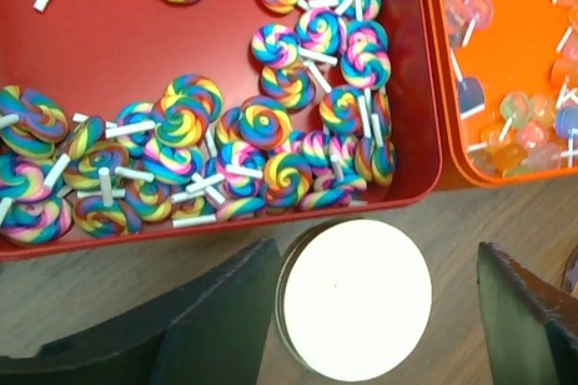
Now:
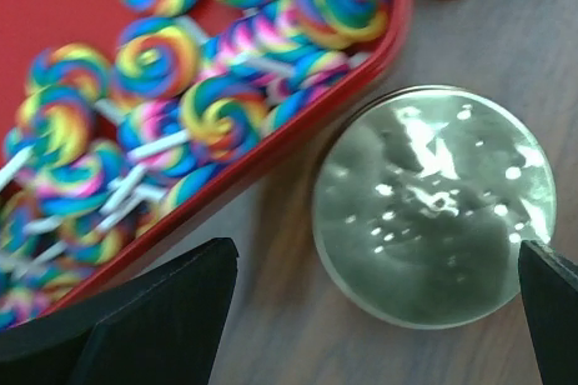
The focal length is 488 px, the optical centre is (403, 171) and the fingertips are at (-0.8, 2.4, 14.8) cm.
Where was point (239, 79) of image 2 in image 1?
[307, 163]
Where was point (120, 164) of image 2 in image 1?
[202, 166]
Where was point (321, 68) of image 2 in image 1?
[355, 184]
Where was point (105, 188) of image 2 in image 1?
[189, 175]
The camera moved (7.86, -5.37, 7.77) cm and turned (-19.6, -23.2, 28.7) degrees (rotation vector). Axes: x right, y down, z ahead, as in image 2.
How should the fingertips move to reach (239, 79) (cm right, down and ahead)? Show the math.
In image 1: (307, 163)
Lens distortion: small
With the camera's turn undone = (307, 163) rotated by (19.6, 23.2, -28.7) degrees = (465, -7)
Disparity in x = 465 - 239 = 226 px
Pixels from centre = 465 - 403 = 62 px
Depth = (focal length * move right - pixels from centre * move ahead) / disparity = (488 * 7.86 - 62 * 7.77) / 226 = (3835.68 - 481.74) / 226 = 3353.94 / 226 = 14.8 cm
Right of the camera = (x - centre x) * depth / focal length = (239 - 403) * 14.8 / 488 = -5.0 cm
Down from the camera = (y - centre y) * depth / focal length = (79 - 171) * 14.8 / 488 = -2.8 cm
From the fingertips = (right, down, depth) - fingertips = (-5.0, -2.8, 14.8) - (-0.8, 2.4, 14.8) = (-4.2, -5.2, 0.0) cm
Between the fingers? no
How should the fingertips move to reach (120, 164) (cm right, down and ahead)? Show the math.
In image 1: (202, 166)
Lens distortion: small
With the camera's turn undone = (202, 166) rotated by (19.6, 23.2, -28.7) degrees = (381, 52)
Disparity in x = 381 - 120 = 261 px
Pixels from centre = 381 - 403 = -22 px
Depth = (focal length * move right - pixels from centre * move ahead) / disparity = (488 * 7.86 - (-22) * 7.77) / 261 = (3835.68 - (-170.94)) / 261 = 4006.62 / 261 = 15.4 cm
Right of the camera = (x - centre x) * depth / focal length = (120 - 403) * 15.4 / 488 = -8.9 cm
Down from the camera = (y - centre y) * depth / focal length = (164 - 171) * 15.4 / 488 = -0.2 cm
From the fingertips = (right, down, depth) - fingertips = (-8.9, -0.2, 15.4) - (-0.8, 2.4, 14.8) = (-8.1, -2.6, 0.6) cm
Between the fingers? no
